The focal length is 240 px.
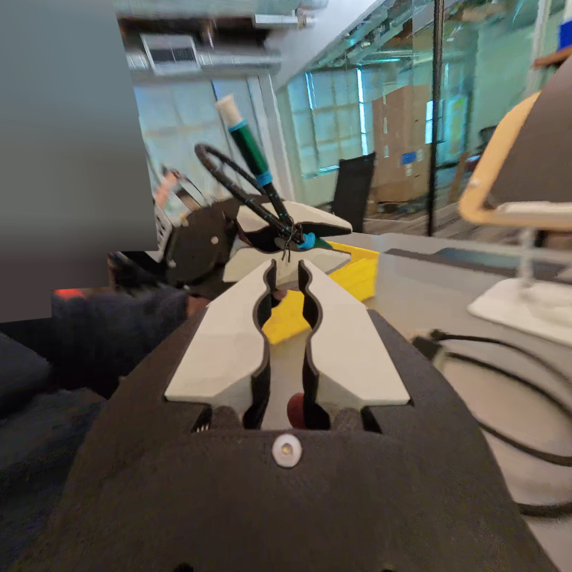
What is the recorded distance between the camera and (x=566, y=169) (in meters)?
0.333

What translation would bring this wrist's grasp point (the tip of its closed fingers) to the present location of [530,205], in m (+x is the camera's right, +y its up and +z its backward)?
(0.343, 0.099, -0.185)

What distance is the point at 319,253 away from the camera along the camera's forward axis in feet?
0.527

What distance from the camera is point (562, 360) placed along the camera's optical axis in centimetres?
31.7

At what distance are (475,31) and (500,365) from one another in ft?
19.140

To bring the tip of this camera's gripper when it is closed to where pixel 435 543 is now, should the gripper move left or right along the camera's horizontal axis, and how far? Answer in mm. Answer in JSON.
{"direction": "right", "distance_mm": 24}

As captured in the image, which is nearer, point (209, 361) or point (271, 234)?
point (209, 361)

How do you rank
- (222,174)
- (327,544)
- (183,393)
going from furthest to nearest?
(222,174), (183,393), (327,544)

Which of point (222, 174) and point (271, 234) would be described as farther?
point (271, 234)

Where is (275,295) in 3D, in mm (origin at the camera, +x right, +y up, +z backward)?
(-10, -9, -218)

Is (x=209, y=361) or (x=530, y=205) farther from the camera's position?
(x=530, y=205)

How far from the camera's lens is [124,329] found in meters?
0.299

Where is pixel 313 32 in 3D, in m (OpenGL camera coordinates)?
(0.396, 3.613, -3.414)

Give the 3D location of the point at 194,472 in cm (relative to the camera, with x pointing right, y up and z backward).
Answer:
(-1.8, -3.6, -4.6)

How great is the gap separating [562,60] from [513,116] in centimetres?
131.0

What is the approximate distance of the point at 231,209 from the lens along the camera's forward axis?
20.3 cm

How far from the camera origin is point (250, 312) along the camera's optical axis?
0.092 meters

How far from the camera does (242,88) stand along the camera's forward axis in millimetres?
4646

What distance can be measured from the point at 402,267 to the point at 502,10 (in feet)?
17.916

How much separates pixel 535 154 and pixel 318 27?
4501mm

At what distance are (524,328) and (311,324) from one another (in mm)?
450

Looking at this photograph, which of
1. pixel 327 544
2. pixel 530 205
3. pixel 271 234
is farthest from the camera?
pixel 530 205

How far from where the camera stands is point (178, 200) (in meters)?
1.744

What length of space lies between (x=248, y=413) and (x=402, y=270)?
0.525 m

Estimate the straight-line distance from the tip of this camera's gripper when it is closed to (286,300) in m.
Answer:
0.289

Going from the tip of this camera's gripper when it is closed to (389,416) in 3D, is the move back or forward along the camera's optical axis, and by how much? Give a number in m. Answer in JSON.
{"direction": "back", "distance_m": 0.093}

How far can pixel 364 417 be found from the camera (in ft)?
0.203
